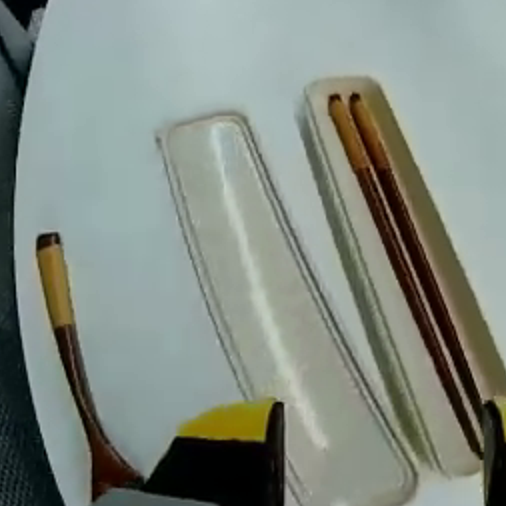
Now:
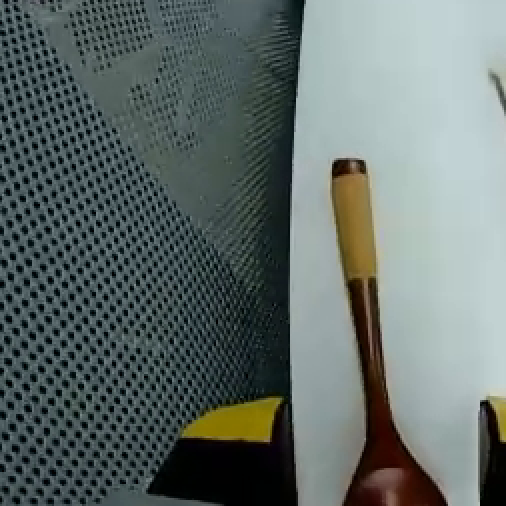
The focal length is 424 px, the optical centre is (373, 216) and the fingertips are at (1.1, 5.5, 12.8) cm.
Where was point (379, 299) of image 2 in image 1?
[78, 340]
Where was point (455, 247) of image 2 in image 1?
[128, 289]
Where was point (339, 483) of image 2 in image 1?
[83, 492]
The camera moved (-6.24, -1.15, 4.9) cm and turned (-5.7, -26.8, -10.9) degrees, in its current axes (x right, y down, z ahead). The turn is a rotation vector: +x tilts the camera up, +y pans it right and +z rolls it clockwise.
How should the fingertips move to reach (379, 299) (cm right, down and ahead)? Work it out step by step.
In image 1: (78, 340)
Lens distortion: too large to triangulate
Estimated depth ≈ 16.4 cm
Right of the camera = (x − centre x) × depth ÷ focal length = (379 − 373) × 16.4 ÷ 424 = 0.2 cm
Down from the camera = (y − centre y) × depth ÷ focal length = (299 − 216) × 16.4 ÷ 424 = 3.2 cm
Offset = (right, down, depth) − fingertips = (0.2, 3.2, 16.4) − (1.1, 5.5, 12.8) = (-0.9, -2.3, 3.6) cm
If I closed now, would that point be between the fingertips? no
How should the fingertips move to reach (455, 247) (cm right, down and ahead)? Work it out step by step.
In image 1: (128, 289)
Lens distortion: too large to triangulate
Estimated depth ≈ 17.1 cm
Right of the camera = (x − centre x) × depth ÷ focal length = (455 − 373) × 17.1 ÷ 424 = 3.3 cm
Down from the camera = (y − centre y) × depth ÷ focal length = (247 − 216) × 17.1 ÷ 424 = 1.3 cm
Offset = (right, down, depth) − fingertips = (3.3, 1.3, 17.1) − (1.1, 5.5, 12.8) = (2.2, -4.2, 4.3) cm
If I closed now, would that point be between the fingertips? no
